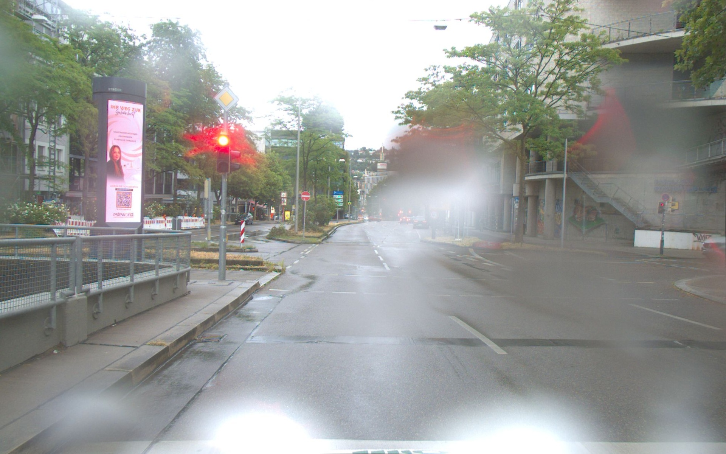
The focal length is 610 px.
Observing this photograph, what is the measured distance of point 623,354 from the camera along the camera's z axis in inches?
291

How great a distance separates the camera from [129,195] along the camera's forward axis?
17.6 m

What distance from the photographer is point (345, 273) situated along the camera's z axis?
58.4 ft

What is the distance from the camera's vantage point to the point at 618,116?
43.0 m

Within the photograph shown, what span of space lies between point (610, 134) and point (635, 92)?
10.0m

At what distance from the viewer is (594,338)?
8478mm

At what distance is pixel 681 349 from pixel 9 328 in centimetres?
755

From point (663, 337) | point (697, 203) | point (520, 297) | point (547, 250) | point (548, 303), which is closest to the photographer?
point (663, 337)

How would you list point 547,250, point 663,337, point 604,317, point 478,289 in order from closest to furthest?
point 663,337 → point 604,317 → point 478,289 → point 547,250

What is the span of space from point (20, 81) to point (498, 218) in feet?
167

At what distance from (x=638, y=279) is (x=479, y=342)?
39.4 ft

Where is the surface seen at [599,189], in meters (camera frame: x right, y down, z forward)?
(16.48, -2.28, 43.58)

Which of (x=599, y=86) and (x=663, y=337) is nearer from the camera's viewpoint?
(x=663, y=337)

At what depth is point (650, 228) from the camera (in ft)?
126

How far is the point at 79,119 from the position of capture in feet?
116

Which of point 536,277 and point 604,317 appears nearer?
point 604,317

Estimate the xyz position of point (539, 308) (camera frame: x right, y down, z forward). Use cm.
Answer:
(316, 151, 1134)

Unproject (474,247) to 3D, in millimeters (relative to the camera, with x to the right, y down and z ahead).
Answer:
(6386, 1369, 36809)

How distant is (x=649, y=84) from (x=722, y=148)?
254 inches

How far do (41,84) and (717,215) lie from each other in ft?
129

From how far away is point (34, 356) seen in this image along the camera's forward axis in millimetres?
5846

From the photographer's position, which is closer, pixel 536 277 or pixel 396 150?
pixel 536 277

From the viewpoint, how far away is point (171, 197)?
258 feet
